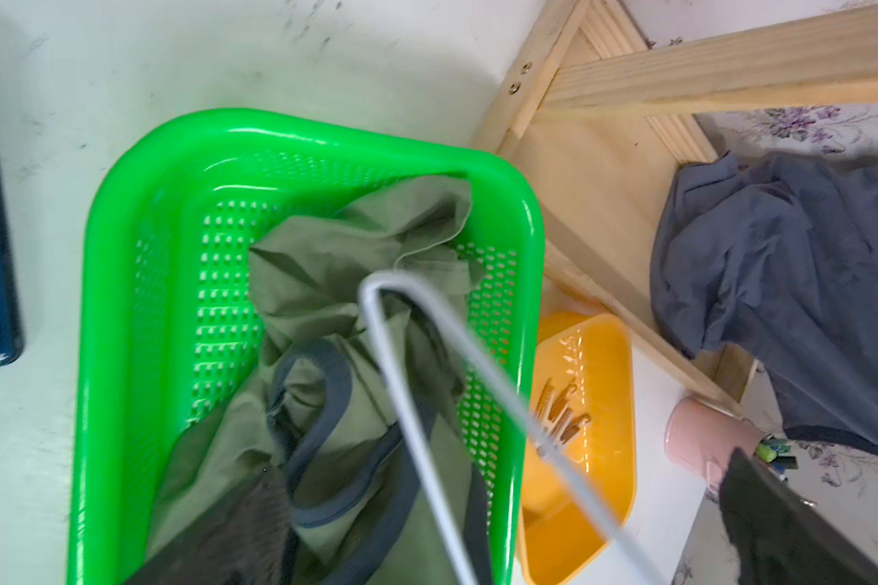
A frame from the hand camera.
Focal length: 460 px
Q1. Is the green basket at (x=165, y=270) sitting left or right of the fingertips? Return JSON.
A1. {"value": "left"}

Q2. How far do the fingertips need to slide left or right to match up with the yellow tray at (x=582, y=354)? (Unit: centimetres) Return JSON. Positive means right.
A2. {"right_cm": 8.4}

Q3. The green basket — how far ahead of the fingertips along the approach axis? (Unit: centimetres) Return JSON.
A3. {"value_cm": 17.3}

